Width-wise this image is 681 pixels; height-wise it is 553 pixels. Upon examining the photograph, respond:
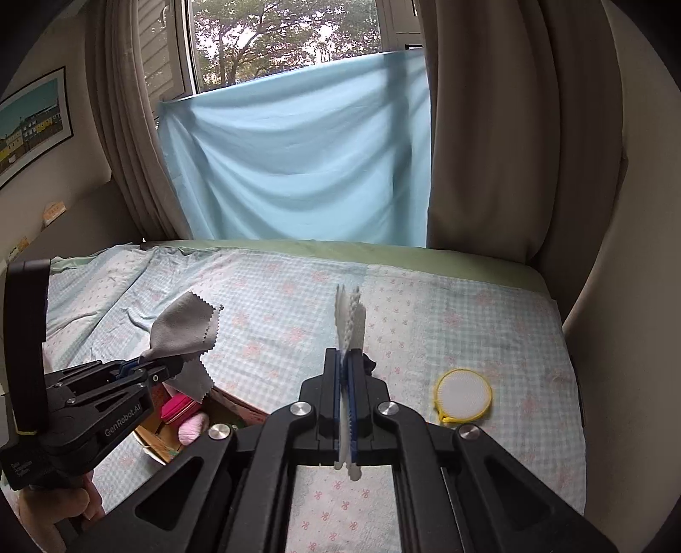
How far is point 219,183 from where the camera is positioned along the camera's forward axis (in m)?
1.102

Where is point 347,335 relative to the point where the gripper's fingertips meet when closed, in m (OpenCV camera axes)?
(0.002, -0.015, -0.005)

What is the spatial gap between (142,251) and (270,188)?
0.705 m

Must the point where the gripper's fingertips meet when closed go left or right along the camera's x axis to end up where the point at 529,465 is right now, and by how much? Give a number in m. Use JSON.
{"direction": "right", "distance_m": 0.328}

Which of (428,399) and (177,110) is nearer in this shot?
(428,399)

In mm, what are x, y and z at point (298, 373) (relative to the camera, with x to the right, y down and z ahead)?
(-87, 170, 520)

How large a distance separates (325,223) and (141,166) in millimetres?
970

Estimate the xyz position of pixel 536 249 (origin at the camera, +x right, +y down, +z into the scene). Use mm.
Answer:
(597, -130, 623)

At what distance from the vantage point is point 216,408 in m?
0.462

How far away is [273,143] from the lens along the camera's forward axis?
902mm

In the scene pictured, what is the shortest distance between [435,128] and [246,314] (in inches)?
27.94

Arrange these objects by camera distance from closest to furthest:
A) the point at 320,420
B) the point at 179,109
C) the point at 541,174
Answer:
the point at 320,420 < the point at 541,174 < the point at 179,109

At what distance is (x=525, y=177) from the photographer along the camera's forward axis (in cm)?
49.7

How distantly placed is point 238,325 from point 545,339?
762 millimetres

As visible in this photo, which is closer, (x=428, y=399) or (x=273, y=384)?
(x=428, y=399)

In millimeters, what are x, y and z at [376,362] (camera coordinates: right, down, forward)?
(73, 142, 510)

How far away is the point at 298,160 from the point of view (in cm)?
92.8

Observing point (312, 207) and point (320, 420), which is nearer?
point (320, 420)

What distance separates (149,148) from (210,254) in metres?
0.632

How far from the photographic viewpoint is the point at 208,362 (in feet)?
1.840

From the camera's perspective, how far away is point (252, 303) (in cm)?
69.5

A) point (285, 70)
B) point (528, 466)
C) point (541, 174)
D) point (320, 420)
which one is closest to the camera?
point (320, 420)

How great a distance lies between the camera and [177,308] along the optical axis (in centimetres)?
18.2

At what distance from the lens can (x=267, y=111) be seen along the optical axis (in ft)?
2.664

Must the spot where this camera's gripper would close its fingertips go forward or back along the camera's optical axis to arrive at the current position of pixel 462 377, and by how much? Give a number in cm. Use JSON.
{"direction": "forward", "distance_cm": 30.2}

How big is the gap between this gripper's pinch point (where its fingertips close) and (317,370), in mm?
411

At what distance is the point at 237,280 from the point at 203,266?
215mm
